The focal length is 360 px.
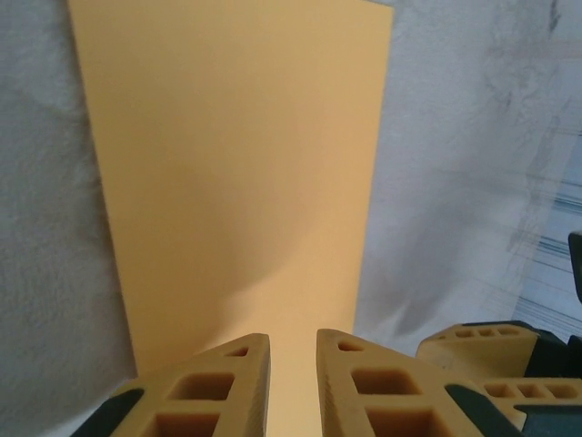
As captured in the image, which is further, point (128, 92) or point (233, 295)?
point (233, 295)

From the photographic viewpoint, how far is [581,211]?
533mm

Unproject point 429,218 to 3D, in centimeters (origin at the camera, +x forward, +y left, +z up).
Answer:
(19.5, -7.8, -0.1)

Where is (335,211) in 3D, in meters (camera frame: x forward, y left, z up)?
(0.128, -0.017, 0.002)

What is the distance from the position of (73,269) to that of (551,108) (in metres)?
0.397

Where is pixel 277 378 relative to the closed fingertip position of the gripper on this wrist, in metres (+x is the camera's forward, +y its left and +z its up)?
(0.042, 0.004, -0.028)

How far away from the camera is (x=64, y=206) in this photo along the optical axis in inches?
2.59

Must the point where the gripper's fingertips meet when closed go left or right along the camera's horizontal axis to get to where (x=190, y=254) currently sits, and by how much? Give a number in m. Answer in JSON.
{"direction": "left", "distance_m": 0.025}

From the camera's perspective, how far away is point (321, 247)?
0.129 meters

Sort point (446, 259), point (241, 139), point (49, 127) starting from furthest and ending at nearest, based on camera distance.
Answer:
point (446, 259) > point (241, 139) > point (49, 127)

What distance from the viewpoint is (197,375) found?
0.234ft

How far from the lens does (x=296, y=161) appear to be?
4.18 inches

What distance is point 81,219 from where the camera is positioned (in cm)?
6.9

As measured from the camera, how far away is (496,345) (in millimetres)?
195

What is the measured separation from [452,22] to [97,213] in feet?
0.504

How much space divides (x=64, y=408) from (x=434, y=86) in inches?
6.61

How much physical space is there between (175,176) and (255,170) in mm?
23

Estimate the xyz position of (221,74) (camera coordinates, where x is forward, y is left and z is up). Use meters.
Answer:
(0.080, 0.015, 0.032)

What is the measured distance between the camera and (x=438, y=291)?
0.249 metres

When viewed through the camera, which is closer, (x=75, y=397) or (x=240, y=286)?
(x=75, y=397)

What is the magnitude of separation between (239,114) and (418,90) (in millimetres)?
91

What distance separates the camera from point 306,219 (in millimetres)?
119

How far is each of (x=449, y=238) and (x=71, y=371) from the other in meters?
0.217

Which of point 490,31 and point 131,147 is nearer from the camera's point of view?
point 131,147

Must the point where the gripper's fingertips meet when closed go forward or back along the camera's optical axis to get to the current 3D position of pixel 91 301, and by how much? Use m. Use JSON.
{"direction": "back", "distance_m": 0.019}

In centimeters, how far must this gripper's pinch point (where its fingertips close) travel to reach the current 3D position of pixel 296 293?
3.4

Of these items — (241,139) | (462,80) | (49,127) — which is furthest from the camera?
(462,80)
